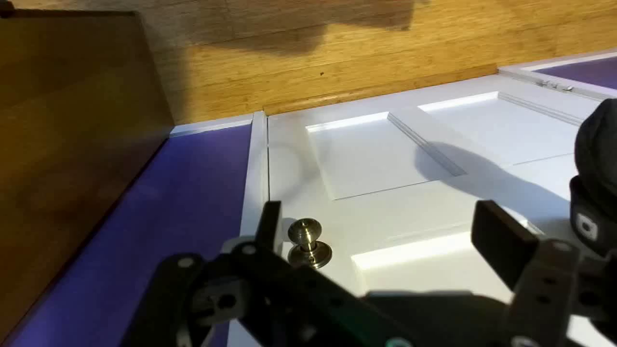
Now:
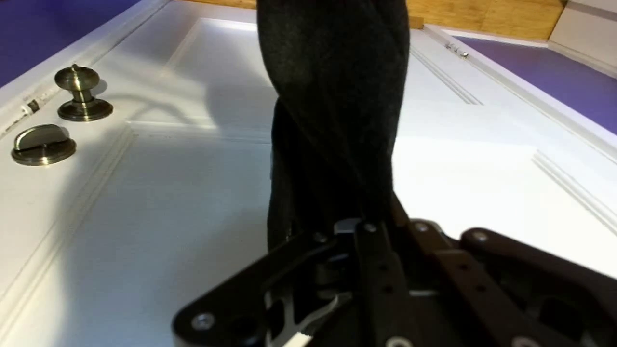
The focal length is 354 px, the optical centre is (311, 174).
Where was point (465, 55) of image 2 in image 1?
[570, 88]
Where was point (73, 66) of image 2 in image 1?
[301, 221]
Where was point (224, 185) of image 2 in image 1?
hidden
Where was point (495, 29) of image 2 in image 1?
[570, 51]
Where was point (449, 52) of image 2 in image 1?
[547, 89]
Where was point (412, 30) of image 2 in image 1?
[489, 76]
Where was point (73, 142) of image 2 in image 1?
hidden
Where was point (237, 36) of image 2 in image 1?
[347, 134]
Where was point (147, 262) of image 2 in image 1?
out of view
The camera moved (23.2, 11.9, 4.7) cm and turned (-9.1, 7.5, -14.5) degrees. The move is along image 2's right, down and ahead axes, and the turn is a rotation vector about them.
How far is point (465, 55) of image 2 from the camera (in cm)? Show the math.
Match in image 1: (570, 88)
Lens distortion: small
Without the rotation = (570, 88) rotated by (9.1, -7.5, 14.5) degrees = (532, 97)
Parallax in x = 532 - 465 = 67 px
Pixels from centre = 532 - 311 = 221 px
Depth = (focal length * move right - pixels from centre * move ahead) / parallax = (354 * 23.2 - 221 * 4.7) / 67 = (8212.8 - 1038.7) / 67 = 7174.1 / 67 = 107.1 cm
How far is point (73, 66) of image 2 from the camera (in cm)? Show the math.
Match in image 1: (301, 221)
Lens distortion: small
Without the rotation = (301, 221) rotated by (9.1, -7.5, 14.5) degrees = (250, 155)
Parallax in x = 250 - 73 = 177 px
Pixels from centre = 250 - 311 = -61 px
Depth = (focal length * move right - pixels from centre * move ahead) / parallax = (354 * 23.2 - (-61) * 4.7) / 177 = (8212.8 - (-286.7)) / 177 = 8499.5 / 177 = 48.0 cm
